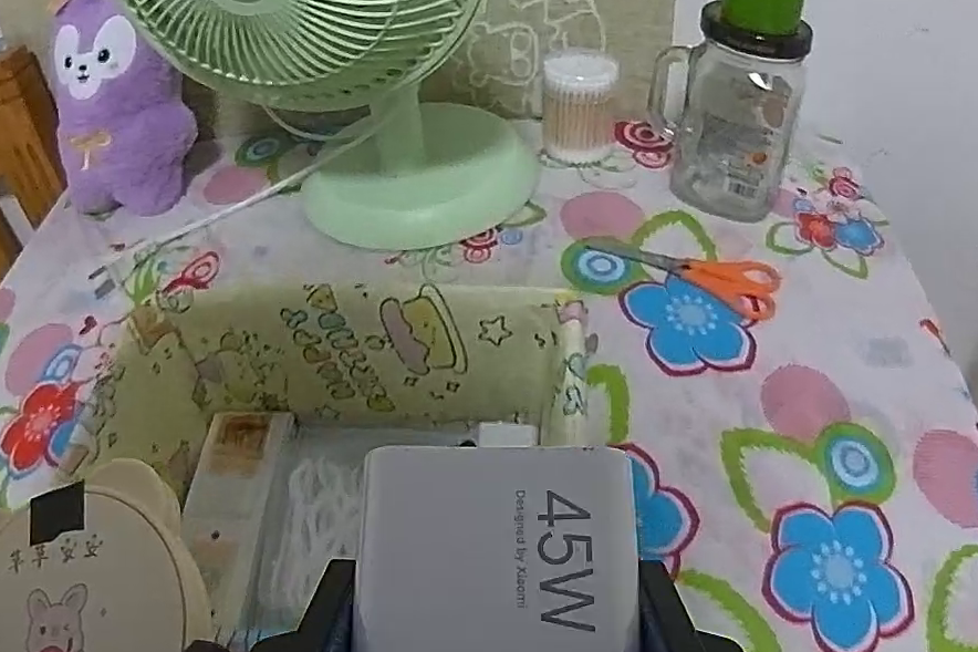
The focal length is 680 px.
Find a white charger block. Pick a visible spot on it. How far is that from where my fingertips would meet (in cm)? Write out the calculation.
Where the fingertips would meet: pixel (502, 594), depth ≈ 12.9 cm
White charger block: pixel (498, 650), depth ≈ 9.7 cm
Ahead = object depth − fingertip depth = 9.7 − 12.9 = -3.2 cm
Right of the fingertips ≈ -0.1 cm
Down from the fingertips ≈ 0.0 cm
Total distance = √(ahead² + right² + down²) = √((-3.2)² + (-0.1)² + 0.0²) = 3.2 cm
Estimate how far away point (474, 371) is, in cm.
29.8
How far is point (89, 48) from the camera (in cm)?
39.9
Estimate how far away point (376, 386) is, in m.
0.31
